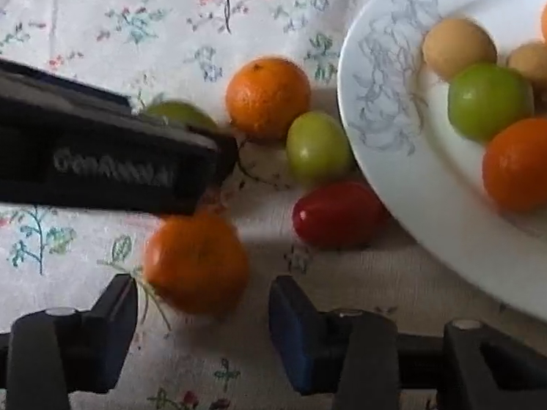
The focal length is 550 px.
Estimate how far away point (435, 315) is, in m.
0.154
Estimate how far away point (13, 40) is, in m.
0.307
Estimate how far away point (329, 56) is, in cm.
23.7
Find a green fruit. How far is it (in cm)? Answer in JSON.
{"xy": [490, 99], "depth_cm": 16.7}
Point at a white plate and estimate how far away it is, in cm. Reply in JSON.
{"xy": [519, 261], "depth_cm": 14.6}
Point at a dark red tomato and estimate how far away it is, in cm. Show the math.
Pixel: (344, 214)
Endpoints: (292, 225), (384, 207)
Span in the image = √((384 − 292)² + (225 − 207)²) = 94 px
Real span ≈ 3.1 cm
Distance = focal length × real span ÷ span in the image = 550 × 3.1 ÷ 94 = 18.1 cm
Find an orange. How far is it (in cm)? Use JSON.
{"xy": [527, 168], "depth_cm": 14.6}
